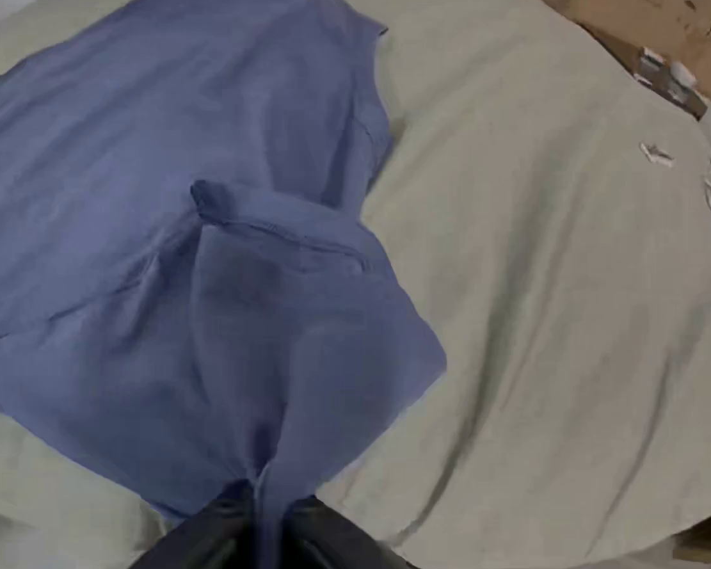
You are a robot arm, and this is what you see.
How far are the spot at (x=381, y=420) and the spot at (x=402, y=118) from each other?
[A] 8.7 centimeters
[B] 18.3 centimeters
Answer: [B]
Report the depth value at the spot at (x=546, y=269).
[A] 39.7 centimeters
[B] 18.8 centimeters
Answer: [B]
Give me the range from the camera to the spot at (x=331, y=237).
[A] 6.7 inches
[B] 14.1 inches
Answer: [A]
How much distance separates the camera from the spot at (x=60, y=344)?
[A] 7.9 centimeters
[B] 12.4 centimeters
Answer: [B]
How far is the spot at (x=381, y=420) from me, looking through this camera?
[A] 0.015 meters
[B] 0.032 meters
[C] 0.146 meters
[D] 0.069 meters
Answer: [C]
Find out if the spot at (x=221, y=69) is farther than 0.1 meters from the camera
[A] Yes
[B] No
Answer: [A]
